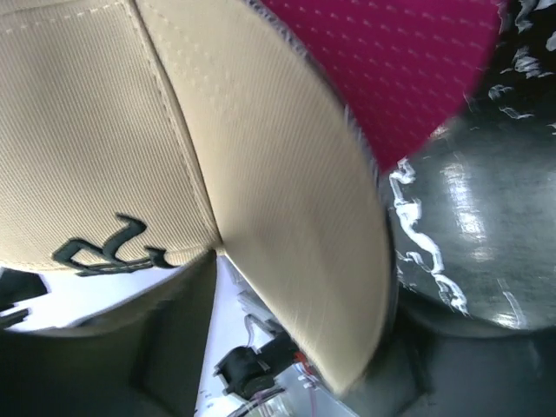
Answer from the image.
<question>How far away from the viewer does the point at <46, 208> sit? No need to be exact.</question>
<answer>It's about 12 cm away.</answer>
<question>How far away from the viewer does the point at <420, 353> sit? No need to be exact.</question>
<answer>It's about 6 cm away.</answer>
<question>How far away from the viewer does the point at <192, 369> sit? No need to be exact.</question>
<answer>It's about 10 cm away.</answer>
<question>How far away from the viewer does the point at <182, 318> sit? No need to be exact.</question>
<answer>It's about 9 cm away.</answer>
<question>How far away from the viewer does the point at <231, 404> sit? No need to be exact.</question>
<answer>It's about 61 cm away.</answer>
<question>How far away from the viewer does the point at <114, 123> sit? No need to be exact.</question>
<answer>It's about 11 cm away.</answer>
